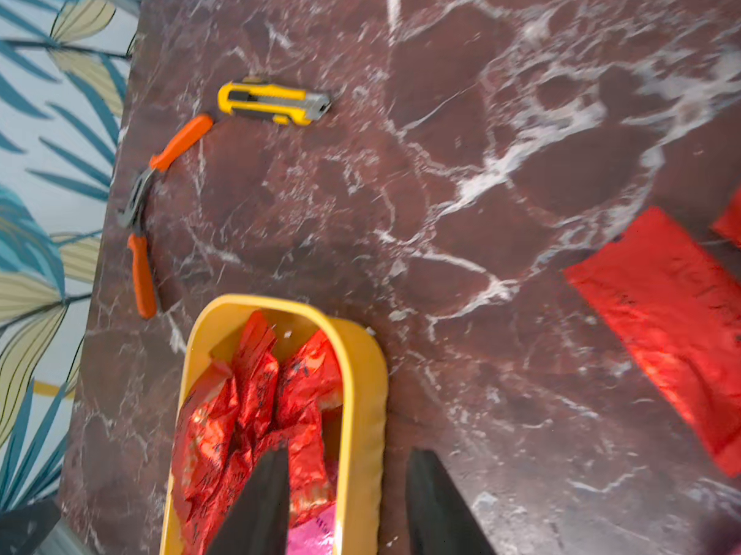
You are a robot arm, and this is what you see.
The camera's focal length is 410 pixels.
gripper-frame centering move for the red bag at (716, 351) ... right 16.1 cm, then down 3.5 cm
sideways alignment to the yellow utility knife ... left 9.3 cm
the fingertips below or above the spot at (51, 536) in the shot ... above
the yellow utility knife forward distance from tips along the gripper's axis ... 36.0 cm
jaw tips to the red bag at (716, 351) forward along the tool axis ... 7.8 cm
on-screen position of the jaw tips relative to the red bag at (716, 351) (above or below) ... below
